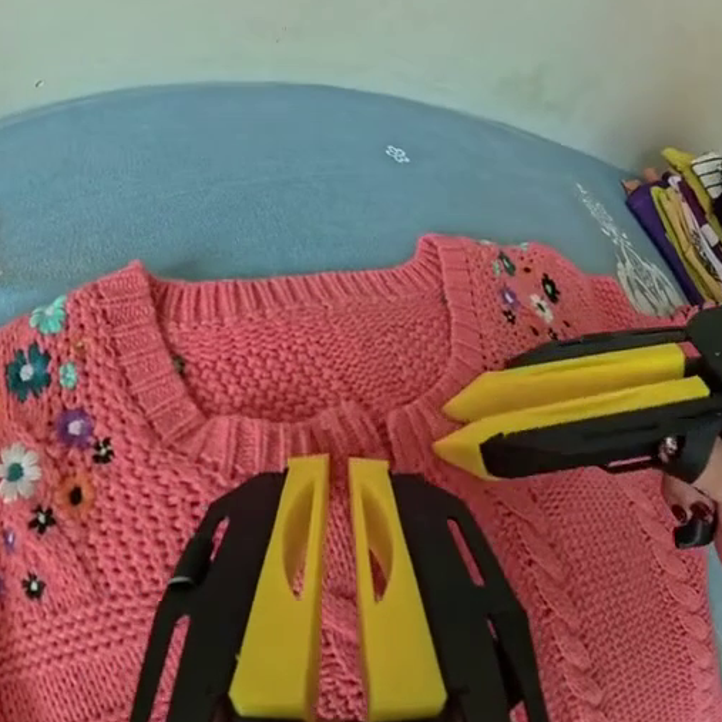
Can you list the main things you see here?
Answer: Pink sweater, two yellow-and-black grippers, stacked folded fabrics, blue surface, pale wall
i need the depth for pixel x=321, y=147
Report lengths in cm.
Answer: 33.1 cm
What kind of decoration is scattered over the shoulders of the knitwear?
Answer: Colourful embroidered flowers
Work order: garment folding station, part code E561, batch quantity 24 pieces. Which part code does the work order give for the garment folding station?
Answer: The work order gives the part code E561.
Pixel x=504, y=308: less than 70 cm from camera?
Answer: Yes
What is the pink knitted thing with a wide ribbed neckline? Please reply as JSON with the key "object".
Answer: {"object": "sweater"}
